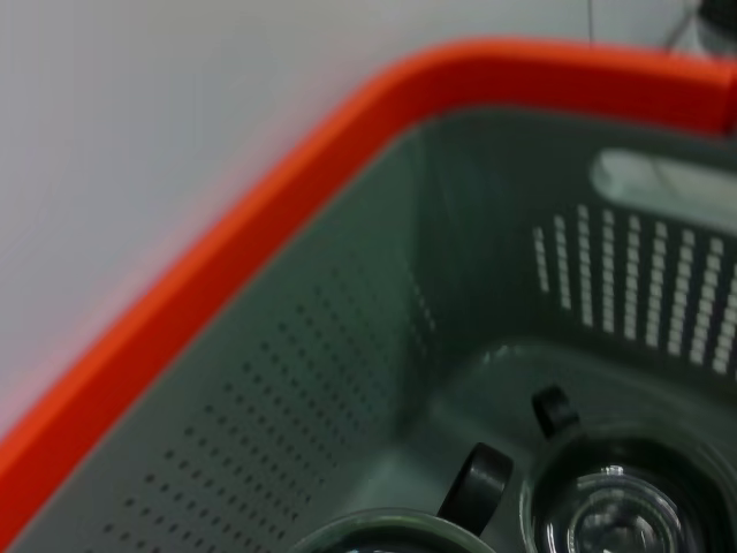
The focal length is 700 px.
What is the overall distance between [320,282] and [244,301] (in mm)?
37

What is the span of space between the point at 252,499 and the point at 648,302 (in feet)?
0.608

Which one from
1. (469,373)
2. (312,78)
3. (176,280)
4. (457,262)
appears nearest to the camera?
(176,280)

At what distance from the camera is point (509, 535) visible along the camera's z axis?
0.322m

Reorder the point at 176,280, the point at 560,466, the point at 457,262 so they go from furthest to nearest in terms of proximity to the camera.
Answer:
the point at 457,262 → the point at 560,466 → the point at 176,280

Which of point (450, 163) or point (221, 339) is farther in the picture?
point (450, 163)

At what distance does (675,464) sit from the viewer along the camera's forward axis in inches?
10.40

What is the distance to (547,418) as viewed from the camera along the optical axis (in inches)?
12.34

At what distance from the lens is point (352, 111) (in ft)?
0.799

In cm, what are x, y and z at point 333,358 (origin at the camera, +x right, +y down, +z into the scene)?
(-1.2, 3.3, 29.4)

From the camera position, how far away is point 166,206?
217 mm

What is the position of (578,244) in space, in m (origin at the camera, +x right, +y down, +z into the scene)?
(0.091, -0.015, 0.294)

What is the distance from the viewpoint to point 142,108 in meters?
0.199

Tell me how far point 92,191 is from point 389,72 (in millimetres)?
111

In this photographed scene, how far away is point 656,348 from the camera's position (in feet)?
1.051

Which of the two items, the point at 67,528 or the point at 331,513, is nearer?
the point at 67,528

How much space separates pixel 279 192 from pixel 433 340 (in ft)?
0.477

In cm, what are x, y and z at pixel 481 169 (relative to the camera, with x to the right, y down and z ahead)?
(4.8, -4.4, 27.9)

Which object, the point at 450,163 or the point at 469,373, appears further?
the point at 469,373

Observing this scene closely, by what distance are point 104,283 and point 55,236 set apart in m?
0.023

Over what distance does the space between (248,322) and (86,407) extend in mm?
60

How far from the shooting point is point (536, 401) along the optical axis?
1.053 feet

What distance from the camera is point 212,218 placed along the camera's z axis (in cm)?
23.1
